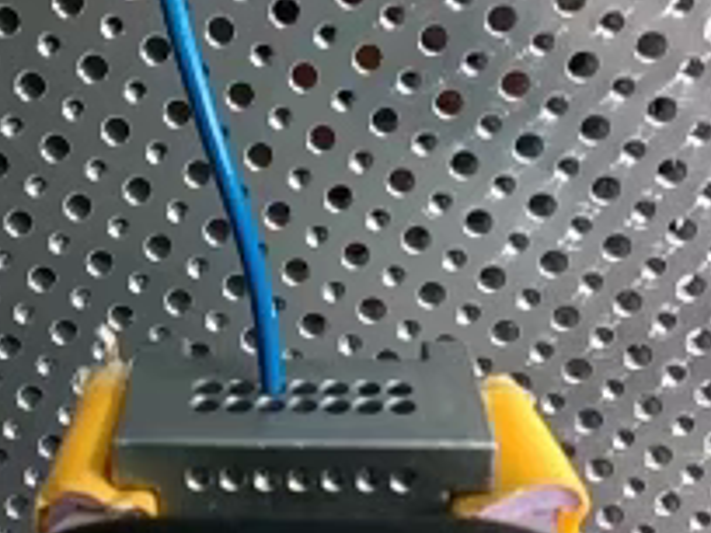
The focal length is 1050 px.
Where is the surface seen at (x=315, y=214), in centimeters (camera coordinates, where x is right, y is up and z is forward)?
(-1.3, 1.7, 33.0)

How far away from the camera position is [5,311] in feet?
1.111

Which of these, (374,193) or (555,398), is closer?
(374,193)

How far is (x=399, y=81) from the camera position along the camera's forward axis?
316 mm

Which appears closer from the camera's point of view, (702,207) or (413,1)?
(413,1)

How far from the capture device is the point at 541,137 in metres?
0.325

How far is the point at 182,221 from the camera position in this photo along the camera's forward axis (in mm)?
329

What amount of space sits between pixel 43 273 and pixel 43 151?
0.043 meters

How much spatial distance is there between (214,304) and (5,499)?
0.356 feet

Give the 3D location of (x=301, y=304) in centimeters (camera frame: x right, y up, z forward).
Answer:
(-1.8, -1.3, 34.2)

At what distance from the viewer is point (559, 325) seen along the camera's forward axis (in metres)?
0.352

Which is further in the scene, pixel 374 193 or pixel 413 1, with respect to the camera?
pixel 374 193

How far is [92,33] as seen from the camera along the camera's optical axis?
0.305 metres

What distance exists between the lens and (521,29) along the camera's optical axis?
12.25 inches

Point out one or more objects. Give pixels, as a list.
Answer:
- grey connector (304,419)

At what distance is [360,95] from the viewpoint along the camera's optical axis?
0.317 metres

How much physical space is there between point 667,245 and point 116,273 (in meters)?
0.176

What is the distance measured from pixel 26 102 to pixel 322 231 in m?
0.101
